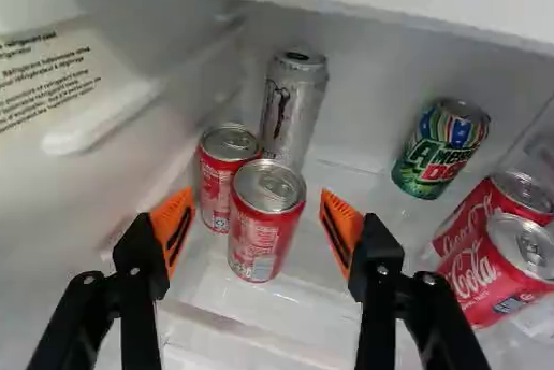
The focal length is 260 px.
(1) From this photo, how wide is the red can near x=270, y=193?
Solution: 5.1 cm
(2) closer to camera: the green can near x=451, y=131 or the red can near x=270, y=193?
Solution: the red can
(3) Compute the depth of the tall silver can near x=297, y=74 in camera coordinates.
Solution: 25.1 cm
